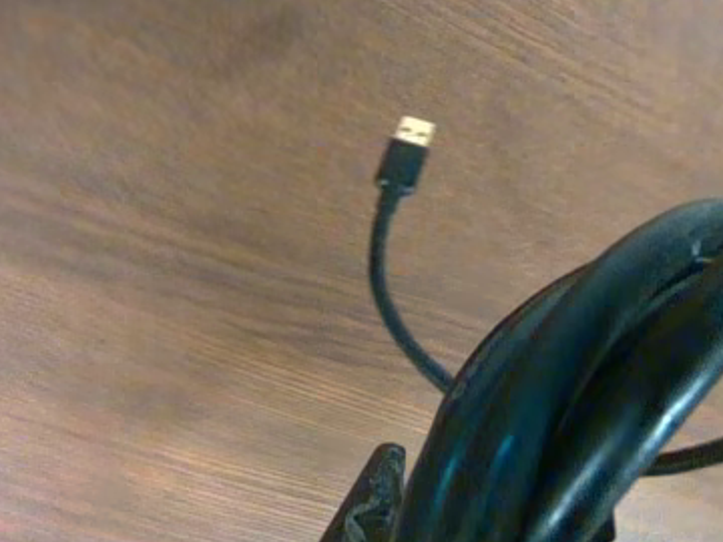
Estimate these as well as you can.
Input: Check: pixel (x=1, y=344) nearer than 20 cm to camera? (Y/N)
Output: N
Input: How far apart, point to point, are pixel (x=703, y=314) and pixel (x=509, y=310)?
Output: 26.3 cm
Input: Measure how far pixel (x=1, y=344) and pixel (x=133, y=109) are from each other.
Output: 10.8 cm
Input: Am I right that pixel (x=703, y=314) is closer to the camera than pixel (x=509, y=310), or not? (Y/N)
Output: Y
